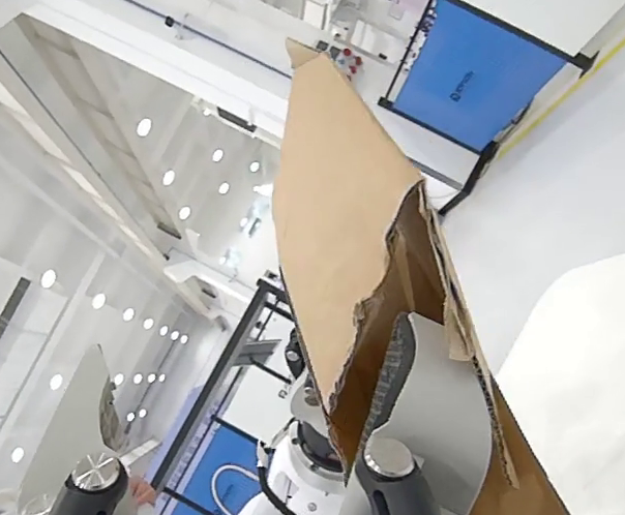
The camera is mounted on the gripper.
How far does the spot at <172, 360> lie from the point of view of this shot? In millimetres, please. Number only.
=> 5674
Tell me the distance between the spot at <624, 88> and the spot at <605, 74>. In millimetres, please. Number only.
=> 434
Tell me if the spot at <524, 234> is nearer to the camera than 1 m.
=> no
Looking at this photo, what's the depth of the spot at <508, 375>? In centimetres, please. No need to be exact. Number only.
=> 66
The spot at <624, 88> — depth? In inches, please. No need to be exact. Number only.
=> 102
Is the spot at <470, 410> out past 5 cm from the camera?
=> yes
